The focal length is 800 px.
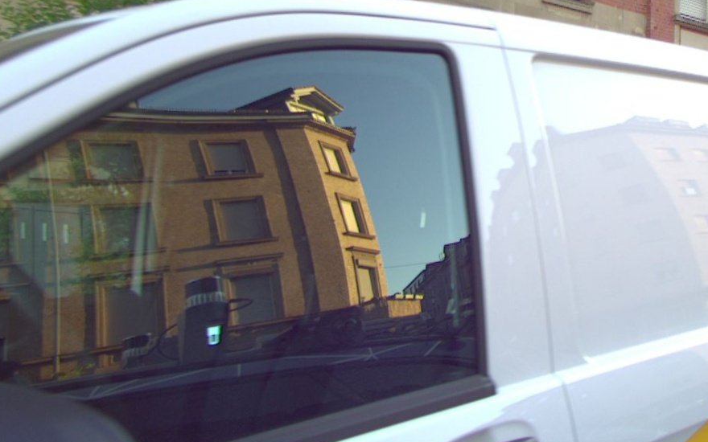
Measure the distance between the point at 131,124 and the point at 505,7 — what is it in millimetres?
764

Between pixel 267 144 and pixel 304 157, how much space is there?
6 cm

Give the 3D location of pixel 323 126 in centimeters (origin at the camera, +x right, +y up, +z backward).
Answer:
(-4, 13, -119)

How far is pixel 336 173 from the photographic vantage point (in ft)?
3.96

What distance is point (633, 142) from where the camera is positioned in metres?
1.63

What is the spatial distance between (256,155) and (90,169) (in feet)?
0.72

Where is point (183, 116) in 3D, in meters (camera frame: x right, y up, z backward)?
(-0.24, 0.14, -1.16)

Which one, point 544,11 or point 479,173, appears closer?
point 479,173

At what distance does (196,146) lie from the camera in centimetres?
112

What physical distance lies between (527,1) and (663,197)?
0.65 metres

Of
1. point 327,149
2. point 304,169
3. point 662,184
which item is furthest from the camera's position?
point 662,184

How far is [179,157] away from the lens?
3.71ft

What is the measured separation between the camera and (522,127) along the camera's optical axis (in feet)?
4.80

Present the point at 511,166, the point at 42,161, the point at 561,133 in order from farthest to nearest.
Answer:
the point at 561,133 > the point at 511,166 > the point at 42,161

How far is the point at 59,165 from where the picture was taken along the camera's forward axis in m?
1.06

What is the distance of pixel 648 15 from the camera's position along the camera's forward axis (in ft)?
5.16

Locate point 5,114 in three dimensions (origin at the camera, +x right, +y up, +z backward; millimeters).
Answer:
(-437, 131, -1081)

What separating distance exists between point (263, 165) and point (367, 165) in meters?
0.17

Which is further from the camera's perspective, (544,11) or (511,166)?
(544,11)

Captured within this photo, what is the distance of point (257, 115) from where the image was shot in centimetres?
121

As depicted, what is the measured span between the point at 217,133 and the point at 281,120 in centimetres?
9

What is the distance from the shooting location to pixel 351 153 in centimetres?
137

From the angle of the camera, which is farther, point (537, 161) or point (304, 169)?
point (537, 161)
